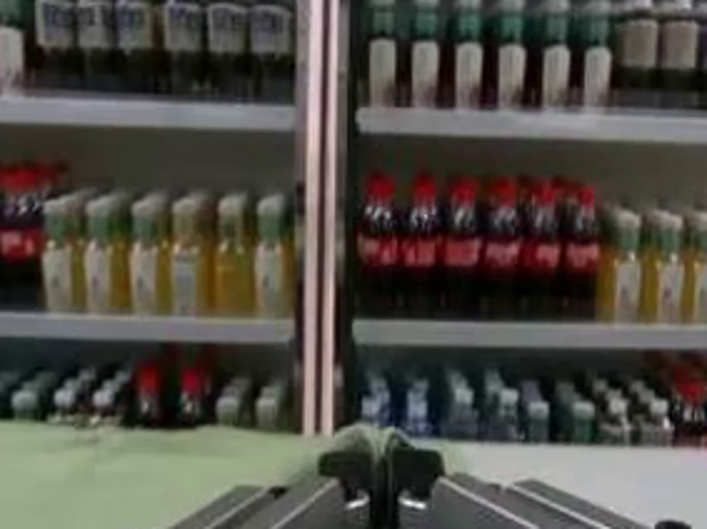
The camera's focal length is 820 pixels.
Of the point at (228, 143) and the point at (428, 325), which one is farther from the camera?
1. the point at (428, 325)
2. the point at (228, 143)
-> 2.
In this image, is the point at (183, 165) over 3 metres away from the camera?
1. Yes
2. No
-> 2.
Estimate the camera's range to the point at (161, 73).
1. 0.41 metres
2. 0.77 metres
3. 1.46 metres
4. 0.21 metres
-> 3.
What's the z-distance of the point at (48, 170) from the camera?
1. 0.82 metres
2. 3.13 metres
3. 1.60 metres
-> 3.
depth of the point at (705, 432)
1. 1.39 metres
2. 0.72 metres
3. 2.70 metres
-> 1.
